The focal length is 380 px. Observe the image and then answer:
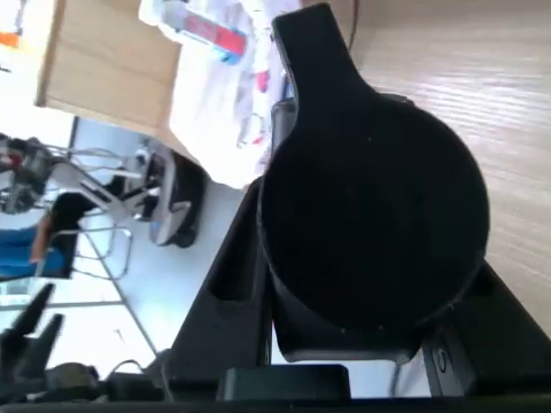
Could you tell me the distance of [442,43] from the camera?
1.270 ft

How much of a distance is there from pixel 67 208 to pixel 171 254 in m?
0.985

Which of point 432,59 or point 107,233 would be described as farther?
point 107,233

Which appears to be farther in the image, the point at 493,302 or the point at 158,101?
the point at 158,101

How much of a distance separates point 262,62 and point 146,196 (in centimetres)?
185.3

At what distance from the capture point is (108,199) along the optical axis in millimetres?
2057

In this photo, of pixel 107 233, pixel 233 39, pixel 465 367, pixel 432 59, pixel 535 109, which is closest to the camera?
pixel 465 367

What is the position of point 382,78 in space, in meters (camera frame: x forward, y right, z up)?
(0.444, 0.131, 0.155)

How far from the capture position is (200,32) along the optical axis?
0.553 metres

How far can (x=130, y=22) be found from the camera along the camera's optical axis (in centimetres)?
86.6

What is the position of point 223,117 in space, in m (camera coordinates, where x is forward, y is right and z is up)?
(0.683, -0.092, 0.161)

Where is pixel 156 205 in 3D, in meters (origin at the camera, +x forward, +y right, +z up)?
(2.178, -0.668, 0.005)

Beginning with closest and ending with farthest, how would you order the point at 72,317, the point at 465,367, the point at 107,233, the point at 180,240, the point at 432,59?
the point at 465,367 → the point at 432,59 → the point at 180,240 → the point at 72,317 → the point at 107,233

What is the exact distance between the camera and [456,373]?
72mm

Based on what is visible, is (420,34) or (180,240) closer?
(420,34)

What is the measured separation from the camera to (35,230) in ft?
9.070

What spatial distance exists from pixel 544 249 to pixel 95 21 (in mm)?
928

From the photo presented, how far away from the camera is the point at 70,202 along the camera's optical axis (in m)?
2.824

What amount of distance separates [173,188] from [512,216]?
189.6cm

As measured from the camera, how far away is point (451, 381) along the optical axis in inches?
2.87

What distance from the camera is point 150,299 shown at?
2600mm

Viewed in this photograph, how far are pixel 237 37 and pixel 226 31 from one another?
19 millimetres

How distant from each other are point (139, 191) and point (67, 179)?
1.245ft
